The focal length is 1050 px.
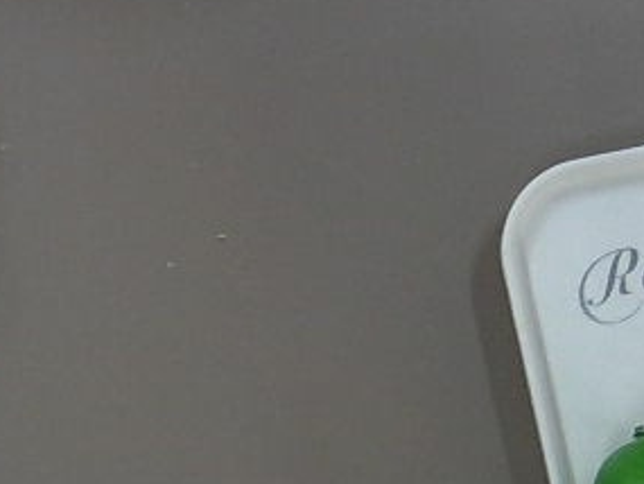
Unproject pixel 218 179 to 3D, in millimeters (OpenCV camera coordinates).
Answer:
(-40, -24, 407)

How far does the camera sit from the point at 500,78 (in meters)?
0.42

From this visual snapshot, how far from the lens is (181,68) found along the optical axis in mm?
415

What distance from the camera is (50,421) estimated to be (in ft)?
1.26

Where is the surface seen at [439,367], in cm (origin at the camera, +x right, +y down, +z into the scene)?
(4.5, 4.8, 39.9)

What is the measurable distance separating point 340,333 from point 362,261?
2.9cm

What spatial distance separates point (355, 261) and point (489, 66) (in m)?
0.09

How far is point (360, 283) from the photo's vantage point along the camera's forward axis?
40.3cm

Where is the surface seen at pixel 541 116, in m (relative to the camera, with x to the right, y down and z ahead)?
(0.086, -0.049, 0.422)

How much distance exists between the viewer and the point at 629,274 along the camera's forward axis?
41.0 cm

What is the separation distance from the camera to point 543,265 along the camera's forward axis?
0.41 metres

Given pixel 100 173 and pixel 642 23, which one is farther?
pixel 642 23

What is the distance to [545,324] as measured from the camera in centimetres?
40.4

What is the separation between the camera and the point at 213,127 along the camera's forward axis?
41.1 centimetres

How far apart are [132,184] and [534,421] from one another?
0.18m

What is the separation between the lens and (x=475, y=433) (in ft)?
1.30

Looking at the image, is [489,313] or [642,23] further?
[642,23]

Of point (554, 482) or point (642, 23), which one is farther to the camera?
point (642, 23)

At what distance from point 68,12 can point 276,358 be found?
15.7 centimetres

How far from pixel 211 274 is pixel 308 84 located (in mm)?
84

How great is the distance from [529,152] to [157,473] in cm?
19.0
